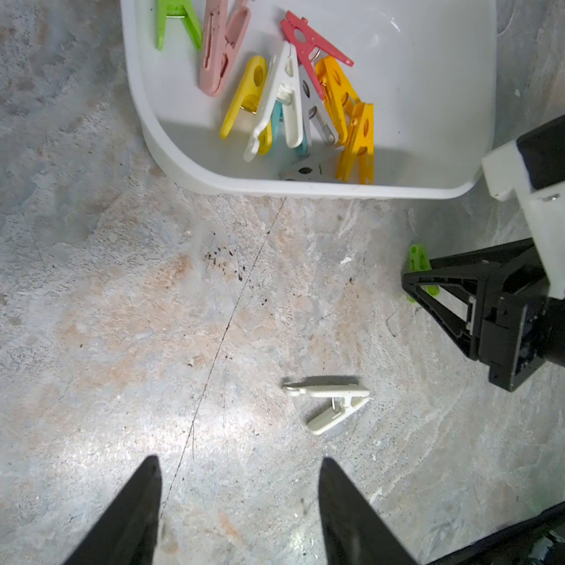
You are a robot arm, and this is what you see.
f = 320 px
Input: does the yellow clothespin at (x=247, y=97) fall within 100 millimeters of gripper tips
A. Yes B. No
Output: B.
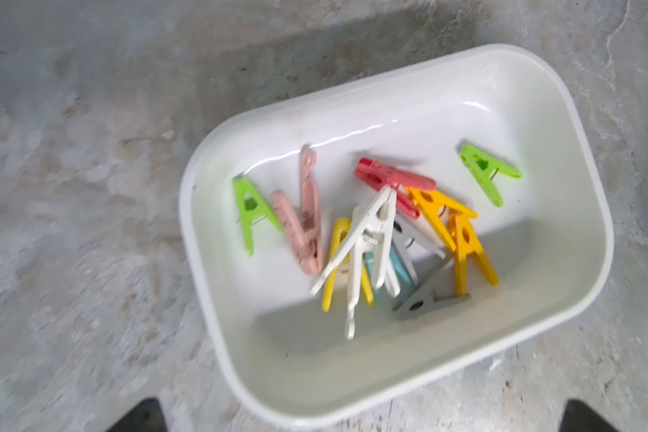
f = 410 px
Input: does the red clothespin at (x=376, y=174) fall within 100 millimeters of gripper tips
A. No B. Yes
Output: A.
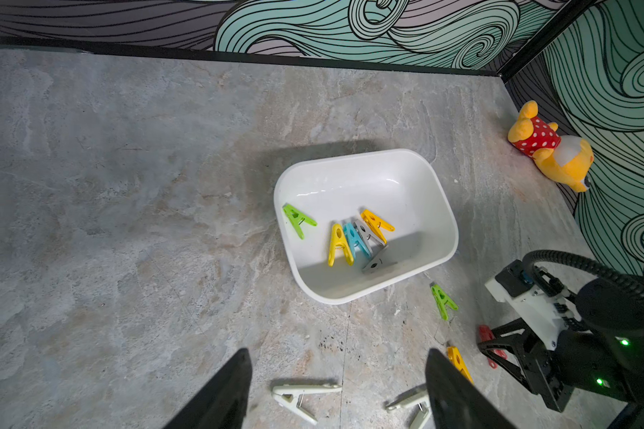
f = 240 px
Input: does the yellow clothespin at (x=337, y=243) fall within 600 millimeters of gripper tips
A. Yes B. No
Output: A.
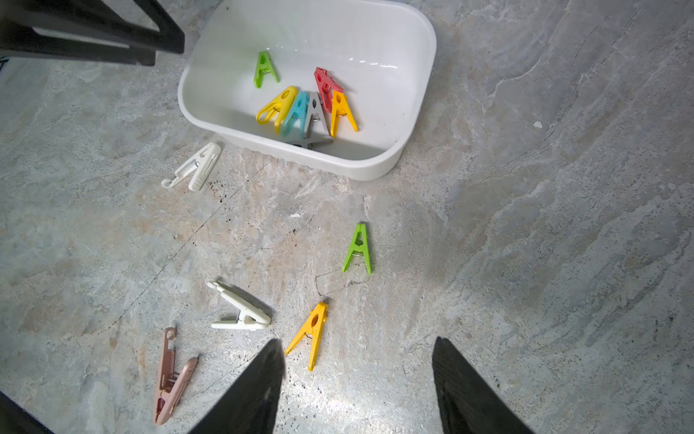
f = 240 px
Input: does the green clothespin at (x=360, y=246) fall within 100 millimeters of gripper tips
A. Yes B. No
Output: B.
